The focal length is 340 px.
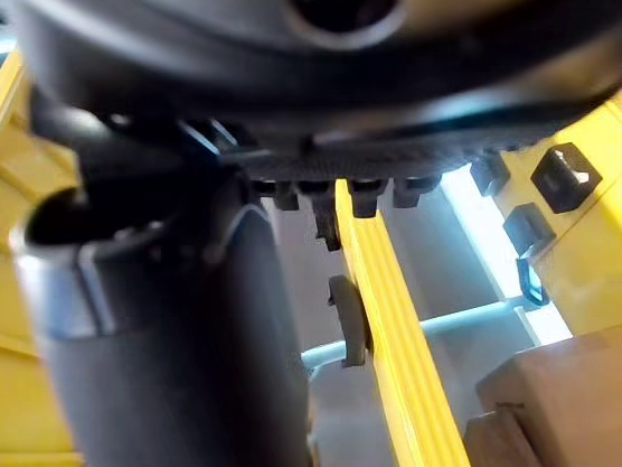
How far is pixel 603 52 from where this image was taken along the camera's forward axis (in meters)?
0.051

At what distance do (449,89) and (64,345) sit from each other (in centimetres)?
6.8

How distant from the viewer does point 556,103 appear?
2.20 inches

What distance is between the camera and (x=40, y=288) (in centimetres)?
4.6

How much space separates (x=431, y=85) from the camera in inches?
2.02

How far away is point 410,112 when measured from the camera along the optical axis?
5.3 centimetres

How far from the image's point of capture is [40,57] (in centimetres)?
5.1

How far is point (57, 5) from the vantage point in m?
0.046

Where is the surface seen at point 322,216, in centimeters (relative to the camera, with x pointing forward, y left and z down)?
(15.0, -0.5, -0.7)

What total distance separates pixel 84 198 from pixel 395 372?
0.135 metres

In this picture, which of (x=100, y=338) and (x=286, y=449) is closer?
(x=100, y=338)

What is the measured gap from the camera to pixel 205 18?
47 mm

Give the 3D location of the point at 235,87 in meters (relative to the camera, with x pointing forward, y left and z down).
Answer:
(0.051, 0.011, -0.022)

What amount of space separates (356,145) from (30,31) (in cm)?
5.3

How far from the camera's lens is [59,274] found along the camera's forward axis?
1.80 inches

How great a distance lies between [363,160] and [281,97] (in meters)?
0.024

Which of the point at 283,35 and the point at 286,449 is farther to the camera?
the point at 286,449

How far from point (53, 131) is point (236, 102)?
32 mm

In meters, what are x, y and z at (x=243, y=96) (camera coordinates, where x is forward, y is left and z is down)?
(0.052, 0.010, -0.021)
